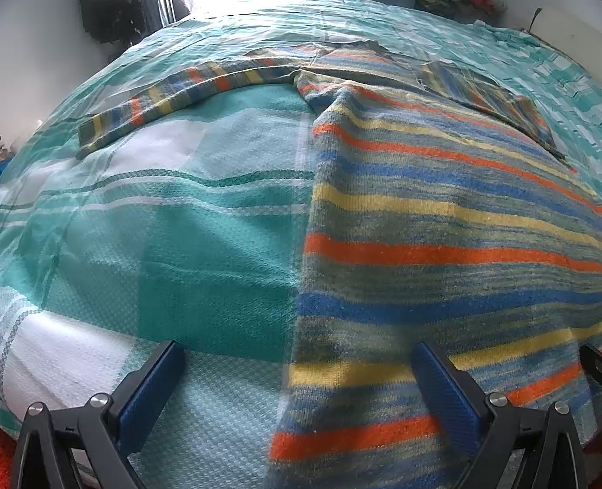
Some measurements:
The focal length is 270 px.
Q1. Which has the larger distance to the camera, the knitted sweater at [444, 236] or the surface at [300, 411]?
A1. the knitted sweater at [444, 236]

Q2. please estimate depth for the surface at [344, 480]
In centimetres, please.
A2. 6.5 cm

Q3. Please report the distance between the lens and the surface at [330, 113]. In centimetres, please.
A3. 16.8 cm

Q4. Using depth, how far is the surface at [520, 273] from the surface at [300, 411], in centimetres?
A4. 13.2 cm

Q5. What's the camera's distance to the surface at [86, 251], in centimetres?
A5. 11.7 cm

Q6. Need depth of the surface at [180, 181] from the camera. In centimetres, please.
A6. 14.5 cm

